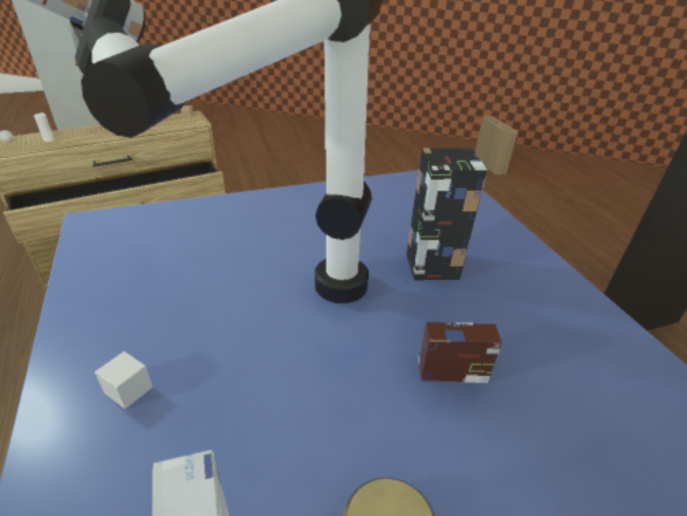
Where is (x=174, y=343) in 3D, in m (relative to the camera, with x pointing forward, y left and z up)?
(0.617, 0.226, -0.115)

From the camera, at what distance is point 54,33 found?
2.005 m

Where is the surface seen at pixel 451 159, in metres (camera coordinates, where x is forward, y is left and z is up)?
(0.662, -0.150, 0.135)

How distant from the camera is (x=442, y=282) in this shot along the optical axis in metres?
0.746

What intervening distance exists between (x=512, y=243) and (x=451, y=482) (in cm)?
48.8

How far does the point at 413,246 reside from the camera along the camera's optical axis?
0.750 metres

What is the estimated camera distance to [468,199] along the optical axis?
0.666 meters

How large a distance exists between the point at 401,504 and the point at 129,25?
2.057 feet

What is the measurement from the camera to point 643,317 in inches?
76.22

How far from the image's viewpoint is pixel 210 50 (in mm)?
427

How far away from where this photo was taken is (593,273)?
2.332m

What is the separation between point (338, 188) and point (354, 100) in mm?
110

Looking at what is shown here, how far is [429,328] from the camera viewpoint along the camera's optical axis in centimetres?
55.3

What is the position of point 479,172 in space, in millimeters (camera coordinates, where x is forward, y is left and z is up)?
(643, -183, 115)

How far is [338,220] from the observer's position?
616 mm
